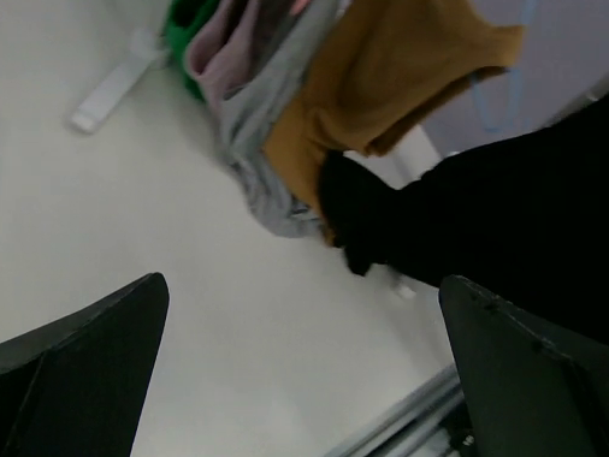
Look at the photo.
Report the depth value at the spot at pixel [143, 200]. Use a full sentence.
The spot at pixel [143, 200] lies at roughly 54.9 cm from the camera.
Report the depth value at the spot at pixel [442, 398]. Use a full sentence.
The spot at pixel [442, 398] lies at roughly 62.9 cm from the camera.
Report the depth value at the spot at pixel [93, 450]. Use a full sentence.
The spot at pixel [93, 450] lies at roughly 9.9 cm from the camera.
Report the depth value at the spot at pixel [68, 384]. Use a full sentence.
The spot at pixel [68, 384] lies at roughly 8.9 cm from the camera.
Report the depth value at the spot at pixel [525, 53]. Use a full sentence.
The spot at pixel [525, 53] lies at roughly 81.1 cm from the camera.
Report the depth value at the spot at pixel [413, 398]. Use a full sentence.
The spot at pixel [413, 398] lies at roughly 60.8 cm from the camera.
